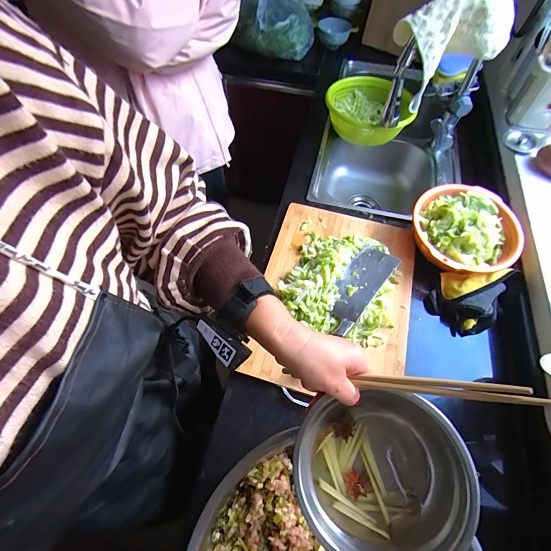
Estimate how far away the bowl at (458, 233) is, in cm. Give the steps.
Endpoints: (413, 228), (521, 228)
Physical span ≈ 23.9 cm
Apparent span = 521 - 413 = 108 px
Focal length ≈ 310 px
Distance = focal length × physical span / apparent span = 310 × 23.9 / 108 = 68.6 cm
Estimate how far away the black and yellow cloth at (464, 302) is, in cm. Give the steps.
Endpoints: (425, 309), (516, 271)
Physical span ≈ 20.4 cm
Apparent span = √((516 - 425)² + (309 - 271)²) = 99 px
Distance = focal length × physical span / apparent span = 310 × 20.4 / 99 = 63.9 cm
